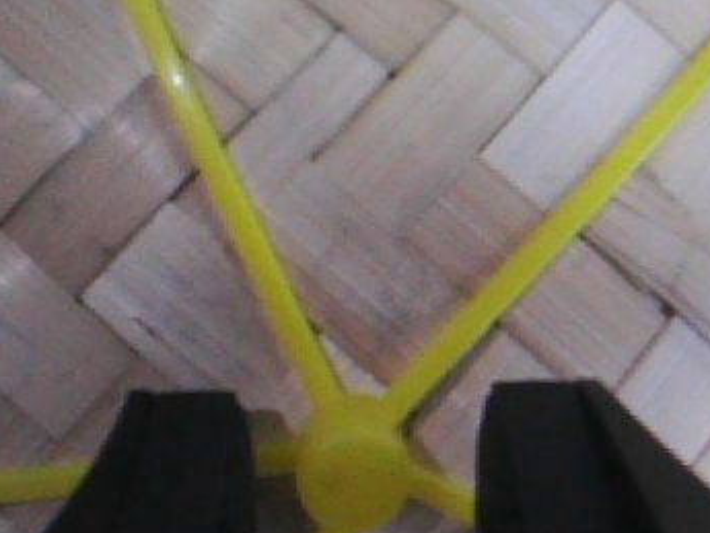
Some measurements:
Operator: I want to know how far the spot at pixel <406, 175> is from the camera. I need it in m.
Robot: 0.138 meters
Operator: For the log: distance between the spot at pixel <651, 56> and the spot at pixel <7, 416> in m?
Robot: 0.102 meters
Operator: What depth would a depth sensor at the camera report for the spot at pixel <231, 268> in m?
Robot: 0.135 meters
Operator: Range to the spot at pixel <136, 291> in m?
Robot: 0.136 meters
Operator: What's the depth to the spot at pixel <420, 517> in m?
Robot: 0.138 meters
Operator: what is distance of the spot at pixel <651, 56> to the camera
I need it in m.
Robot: 0.143 meters
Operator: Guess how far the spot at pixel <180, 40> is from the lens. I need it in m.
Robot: 0.137 meters
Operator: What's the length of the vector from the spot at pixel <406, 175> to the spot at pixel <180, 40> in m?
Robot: 0.036 meters
